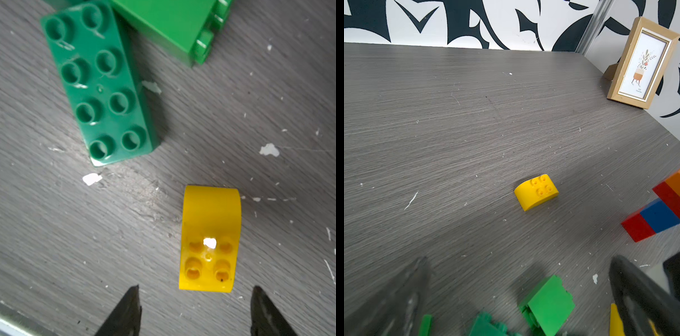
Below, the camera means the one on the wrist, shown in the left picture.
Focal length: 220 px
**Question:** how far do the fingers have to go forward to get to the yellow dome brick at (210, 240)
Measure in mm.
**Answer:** 23 mm.

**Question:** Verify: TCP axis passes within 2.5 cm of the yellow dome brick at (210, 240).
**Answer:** Yes.

